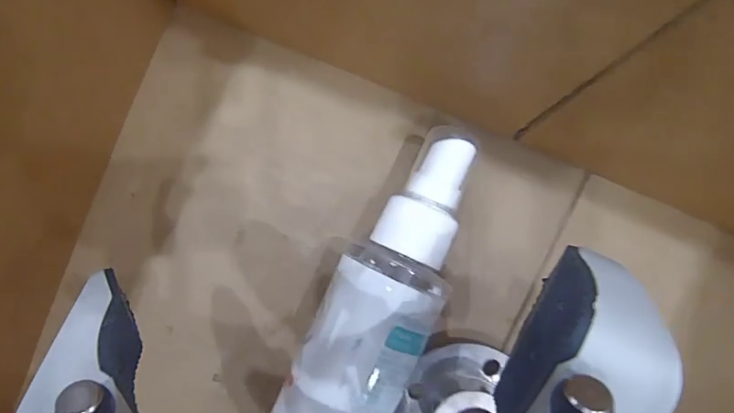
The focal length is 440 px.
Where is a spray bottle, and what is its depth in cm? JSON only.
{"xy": [340, 394], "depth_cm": 13.9}
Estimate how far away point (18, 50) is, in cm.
11.9
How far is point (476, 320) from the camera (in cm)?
17.2
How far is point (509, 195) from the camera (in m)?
0.168
